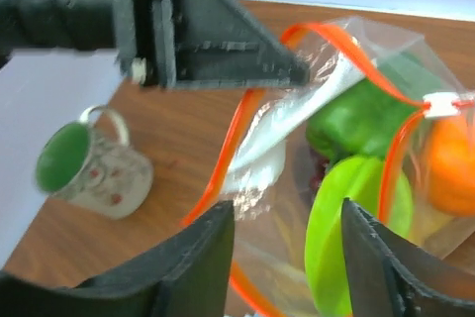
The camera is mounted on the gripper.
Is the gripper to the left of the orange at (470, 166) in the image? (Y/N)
Y
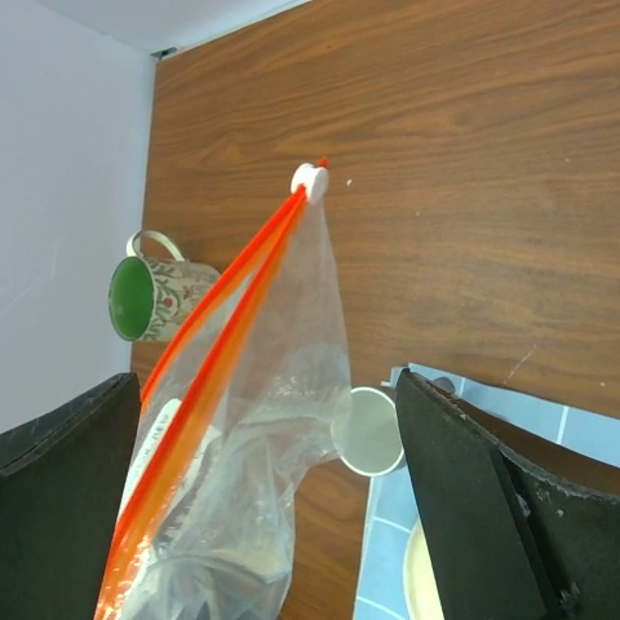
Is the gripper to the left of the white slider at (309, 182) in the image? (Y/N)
Y
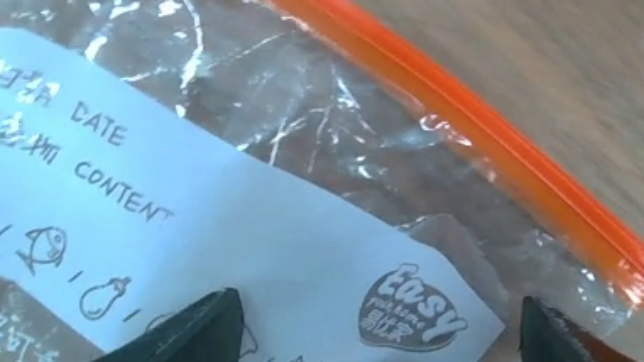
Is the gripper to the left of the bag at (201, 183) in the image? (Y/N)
N
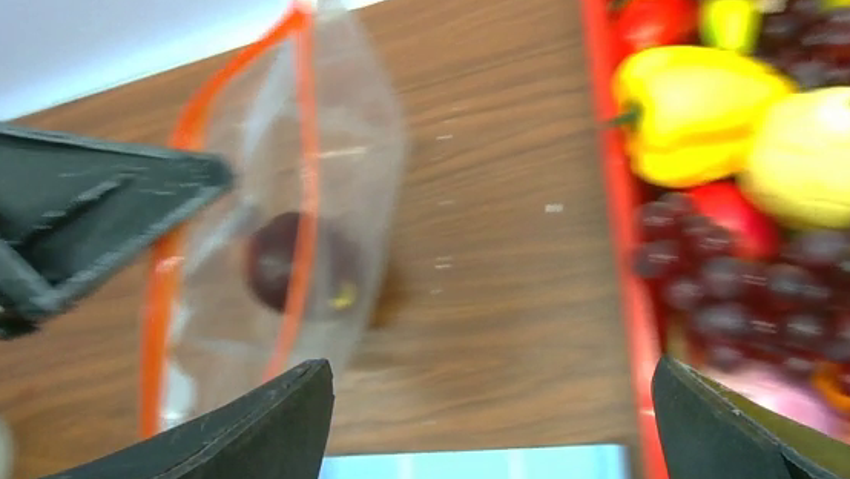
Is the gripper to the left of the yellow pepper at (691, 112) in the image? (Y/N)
Y
